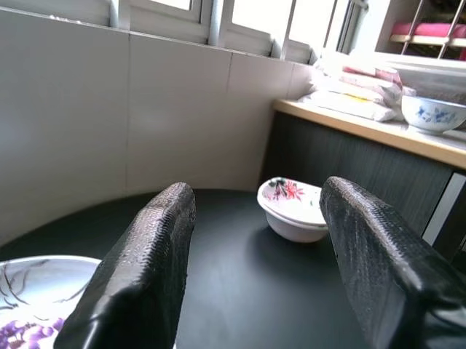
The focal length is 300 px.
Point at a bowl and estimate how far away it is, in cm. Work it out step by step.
Location: (431, 116)
Edges: (430, 133), (435, 99)
Apparent size = sqrt((435 - 430)^2 + (133 - 99)^2) = 34 px
Real size ≈ 6.3 cm
Depth = focal length * real size / apparent size = 300 * 6.3 / 34 = 55.6 cm
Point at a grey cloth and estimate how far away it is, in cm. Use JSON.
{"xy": [369, 249], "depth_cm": 6.8}
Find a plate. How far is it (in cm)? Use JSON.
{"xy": [42, 287], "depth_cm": 26.2}
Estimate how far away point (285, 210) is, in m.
0.47
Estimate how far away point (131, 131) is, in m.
0.46
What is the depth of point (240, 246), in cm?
41.5
